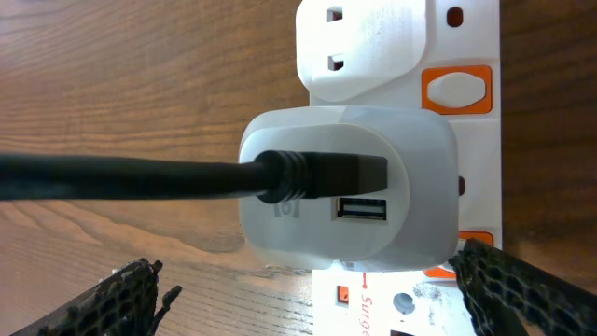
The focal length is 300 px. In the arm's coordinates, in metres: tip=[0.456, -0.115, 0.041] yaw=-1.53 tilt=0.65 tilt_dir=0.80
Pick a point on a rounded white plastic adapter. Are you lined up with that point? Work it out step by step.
Rounded white plastic adapter: pixel (301, 237)
Going straight down, the gripper lands at: (294, 277)
Error right in the image ≈ 0.006 m
Error up in the image ≈ 0.015 m
Image right, in the arm's axes = (cos(yaw), sin(yaw)) = (cos(-1.53), sin(-1.53)) = (0.041, -0.999)
Image up, in the arm's axes = (-sin(yaw), cos(yaw)) = (0.999, 0.041)
Move = error right × image right + error up × image up = 0.006 × (0.041, -0.999) + 0.015 × (0.999, 0.041) = (0.015, -0.005) m
New position = tip + move = (0.456, -0.115) + (0.015, -0.005) = (0.471, -0.120) m
Length of the move = √(0.015² + (-0.005)²) = 0.016 m
Lined up (within 0.02 m)? 0.016 < 0.02, so yes
